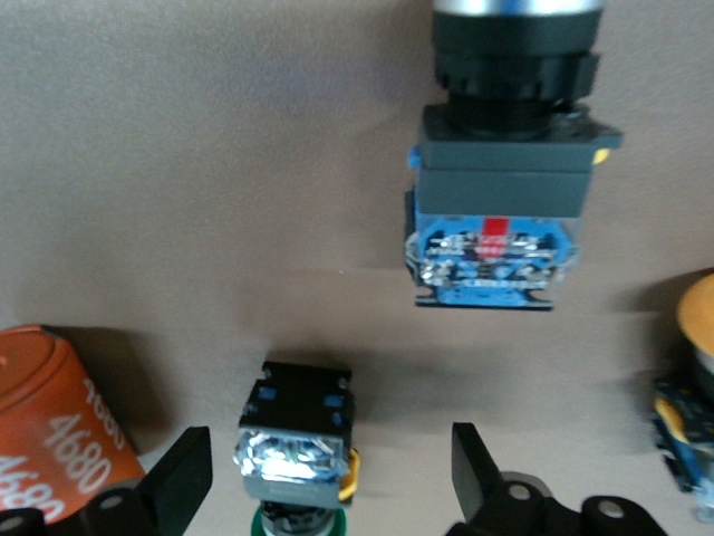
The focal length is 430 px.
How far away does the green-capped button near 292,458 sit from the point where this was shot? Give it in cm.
13.6 cm
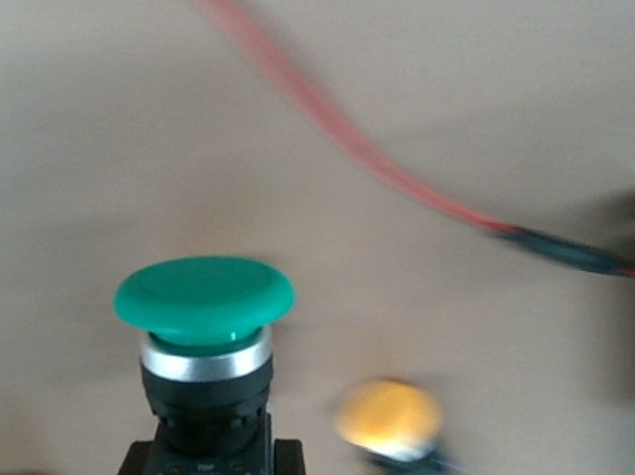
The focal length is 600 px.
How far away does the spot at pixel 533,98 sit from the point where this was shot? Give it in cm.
24.8 cm
